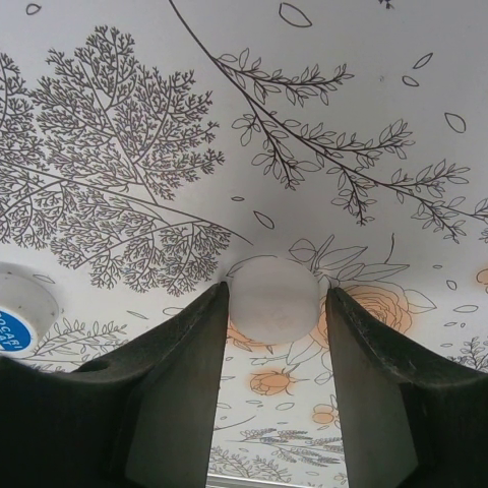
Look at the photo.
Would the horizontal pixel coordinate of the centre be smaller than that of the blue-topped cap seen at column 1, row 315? no
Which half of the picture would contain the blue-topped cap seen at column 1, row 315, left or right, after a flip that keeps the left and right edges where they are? left
